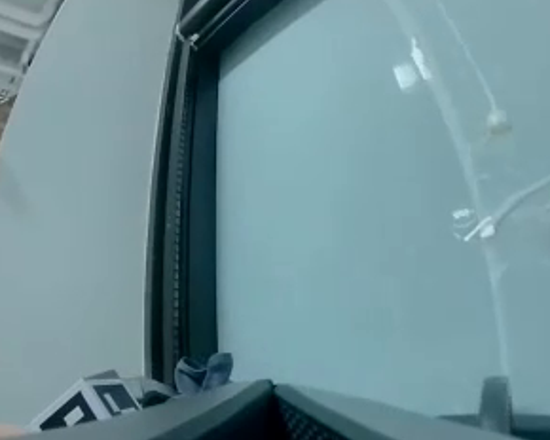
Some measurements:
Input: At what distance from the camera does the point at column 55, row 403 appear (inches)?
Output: 6.1 inches
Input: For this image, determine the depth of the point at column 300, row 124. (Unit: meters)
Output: 0.400 meters
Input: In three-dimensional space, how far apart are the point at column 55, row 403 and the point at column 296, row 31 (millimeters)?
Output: 575 millimeters
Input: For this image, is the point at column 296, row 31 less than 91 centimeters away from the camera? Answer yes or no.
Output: yes
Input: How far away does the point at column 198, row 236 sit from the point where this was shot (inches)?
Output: 17.7 inches
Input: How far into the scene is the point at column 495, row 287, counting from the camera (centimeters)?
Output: 21.2 centimeters
